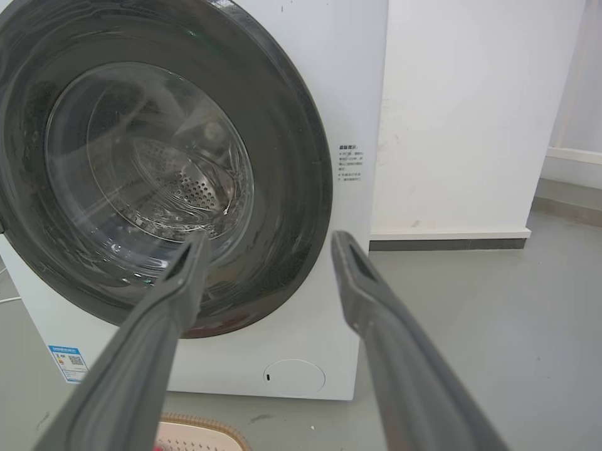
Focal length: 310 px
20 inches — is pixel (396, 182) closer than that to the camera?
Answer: no
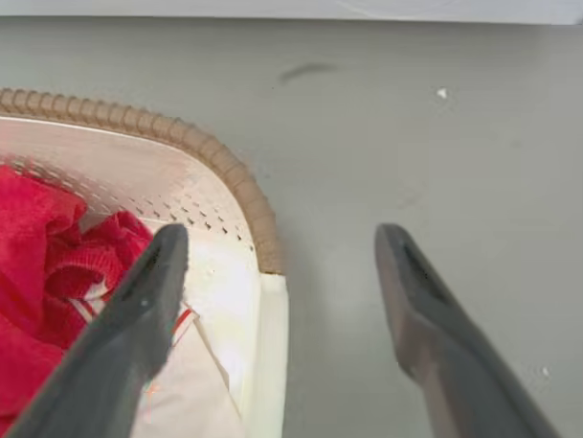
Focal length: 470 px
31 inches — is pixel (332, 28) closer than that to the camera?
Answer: yes
